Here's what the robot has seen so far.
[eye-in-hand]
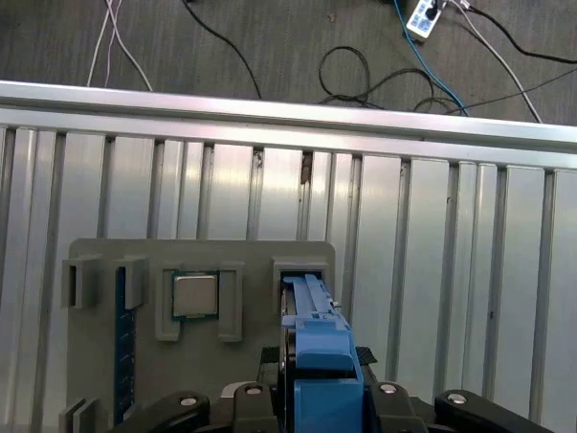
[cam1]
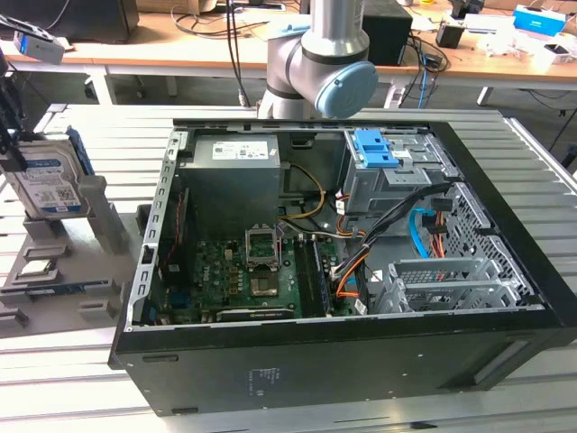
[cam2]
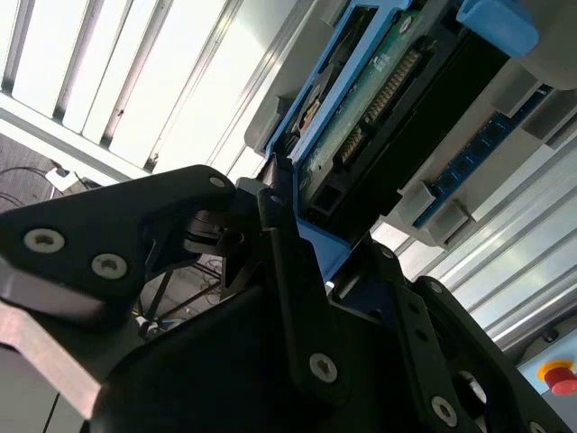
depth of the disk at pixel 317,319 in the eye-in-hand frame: 14.3 cm.
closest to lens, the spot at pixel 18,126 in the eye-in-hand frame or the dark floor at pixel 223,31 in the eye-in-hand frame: The spot at pixel 18,126 in the eye-in-hand frame.
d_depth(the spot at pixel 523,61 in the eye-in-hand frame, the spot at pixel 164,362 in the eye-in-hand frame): 88.8 cm.
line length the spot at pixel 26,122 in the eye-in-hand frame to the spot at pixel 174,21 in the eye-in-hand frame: 101.4 cm.
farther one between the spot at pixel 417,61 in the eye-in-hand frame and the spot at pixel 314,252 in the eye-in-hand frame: The spot at pixel 417,61 in the eye-in-hand frame.
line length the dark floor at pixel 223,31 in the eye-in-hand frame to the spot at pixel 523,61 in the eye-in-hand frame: 93.6 cm.
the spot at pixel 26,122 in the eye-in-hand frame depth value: 30.3 cm.
